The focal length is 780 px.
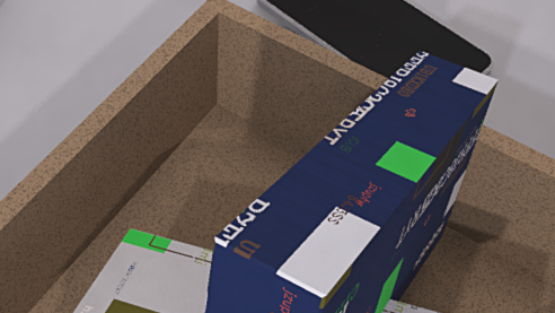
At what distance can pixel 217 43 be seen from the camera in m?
0.411

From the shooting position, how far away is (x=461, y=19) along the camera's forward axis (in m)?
0.514

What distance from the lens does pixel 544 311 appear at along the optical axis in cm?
38.8

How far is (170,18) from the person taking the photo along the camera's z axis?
495 mm

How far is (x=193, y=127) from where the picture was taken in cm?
43.8

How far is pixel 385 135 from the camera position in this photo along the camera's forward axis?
0.282 meters

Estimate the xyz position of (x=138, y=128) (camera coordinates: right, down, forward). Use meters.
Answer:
(-0.068, -0.014, 0.376)

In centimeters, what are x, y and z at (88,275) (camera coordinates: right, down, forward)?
(-9.3, 5.8, 38.1)

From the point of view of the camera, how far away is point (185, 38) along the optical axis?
381mm

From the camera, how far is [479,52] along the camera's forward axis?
486mm

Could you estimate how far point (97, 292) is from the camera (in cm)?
31.9
